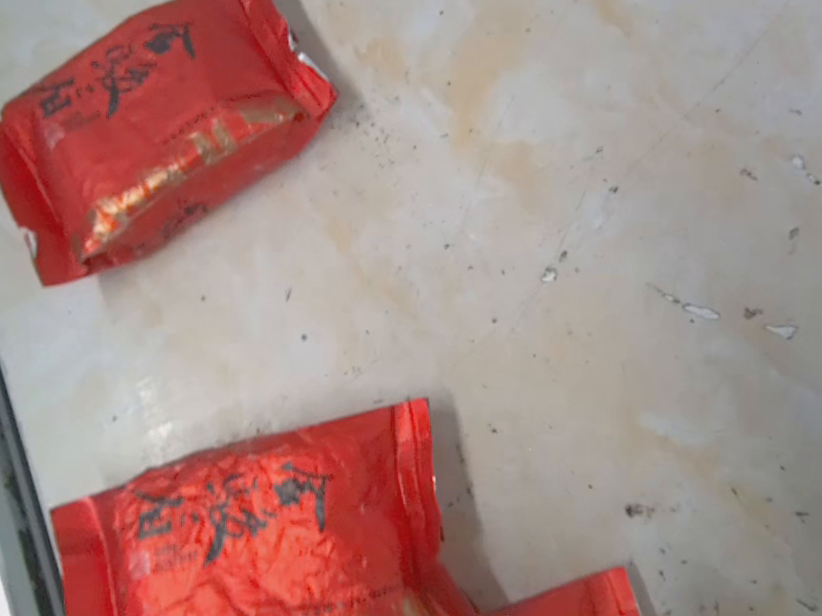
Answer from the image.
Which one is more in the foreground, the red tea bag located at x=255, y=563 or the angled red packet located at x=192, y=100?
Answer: red tea bag
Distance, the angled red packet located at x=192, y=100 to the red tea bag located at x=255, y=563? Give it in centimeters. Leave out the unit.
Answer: 11.5
